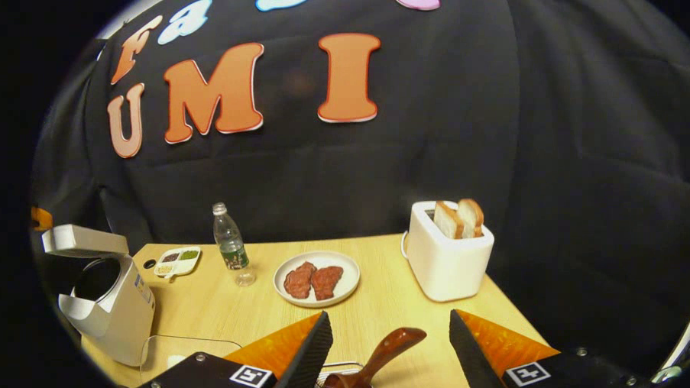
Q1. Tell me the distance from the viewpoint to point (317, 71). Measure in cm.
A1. 58cm

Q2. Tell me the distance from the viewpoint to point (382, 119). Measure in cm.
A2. 63cm

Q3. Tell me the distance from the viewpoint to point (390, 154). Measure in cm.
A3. 67cm

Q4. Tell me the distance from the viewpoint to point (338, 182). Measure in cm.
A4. 69cm

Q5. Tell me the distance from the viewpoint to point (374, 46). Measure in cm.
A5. 56cm

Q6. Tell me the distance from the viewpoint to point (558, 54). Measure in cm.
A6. 40cm

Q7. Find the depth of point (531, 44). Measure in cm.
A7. 48cm

